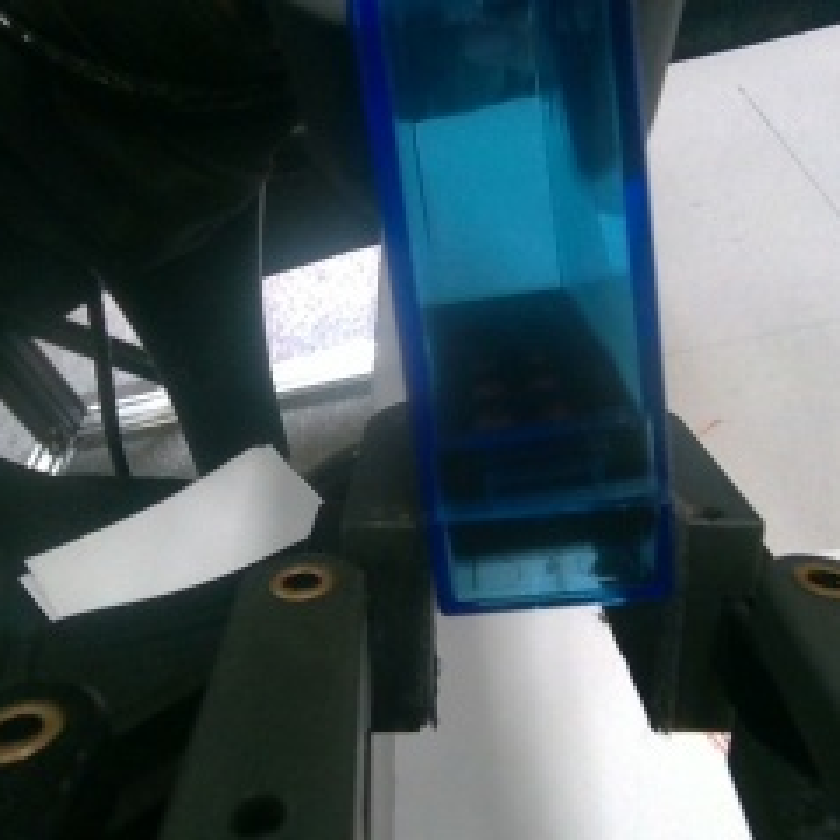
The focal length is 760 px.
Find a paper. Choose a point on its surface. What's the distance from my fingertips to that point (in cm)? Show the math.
Where the fingertips would meet: pixel (510, 463), depth ≈ 11.2 cm
Paper: pixel (243, 516), depth ≈ 30.5 cm
Ahead = object depth − fingertip depth = 30.5 − 11.2 = 19.3 cm
Right of the fingertips ≈ -9.2 cm
Down from the fingertips ≈ 3.3 cm
Distance = √(ahead² + right² + down²) = √(19.3² + (-9.2)² + 3.3²) = 21.6 cm
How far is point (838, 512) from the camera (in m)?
0.22
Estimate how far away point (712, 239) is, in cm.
31.8
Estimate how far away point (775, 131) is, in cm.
36.4
